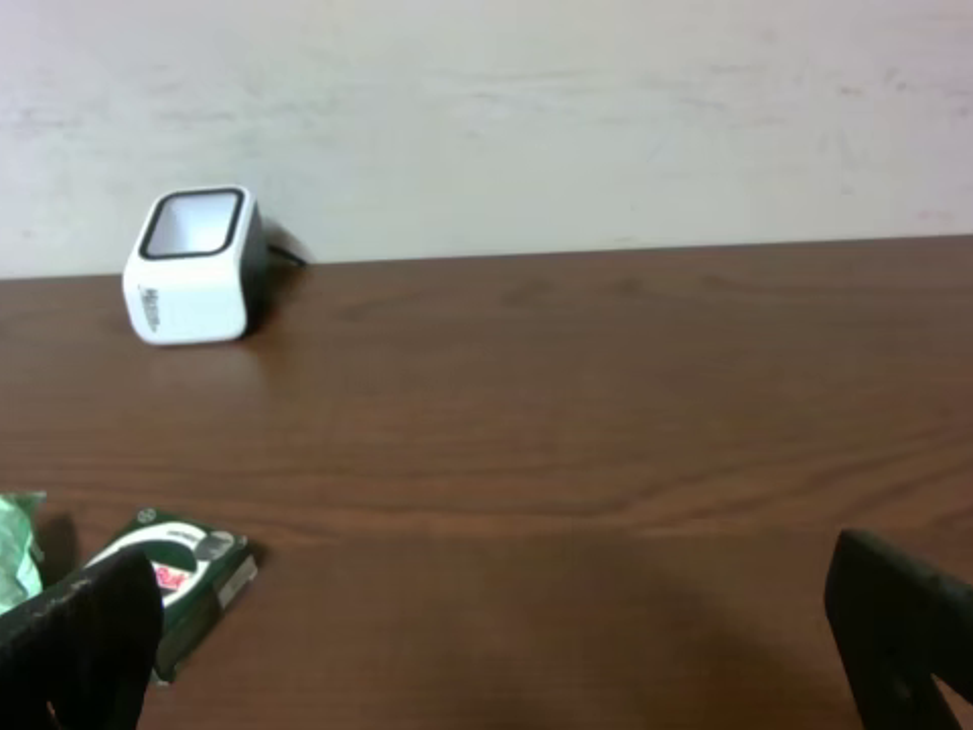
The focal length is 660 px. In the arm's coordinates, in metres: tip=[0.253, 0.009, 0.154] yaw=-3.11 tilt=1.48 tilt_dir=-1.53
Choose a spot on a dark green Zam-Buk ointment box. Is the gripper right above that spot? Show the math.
Dark green Zam-Buk ointment box: at (203, 560)
Where the gripper would land: below the image
Offset right in the image ~ -0.130 m
Offset up in the image ~ 0.138 m
Image right, in the arm's axes = (cos(yaw), sin(yaw)) = (cos(-3.11), sin(-3.11)) = (-1.000, -0.032)
Image up, in the arm's axes = (-sin(yaw), cos(yaw)) = (0.032, -1.000)
Move = offset right * image right + offset up * image up = -0.130 * (-1.000, -0.032) + 0.138 * (0.032, -1.000) = (0.134, -0.134) m
Target = tip + move = (0.253, 0.009) + (0.134, -0.134) = (0.387, -0.125) m
Distance to move = sqrt(0.134**2 + (-0.134)**2) = 0.190 m
Lined up (within 0.02 m)? 0.190 >= 0.02, so no
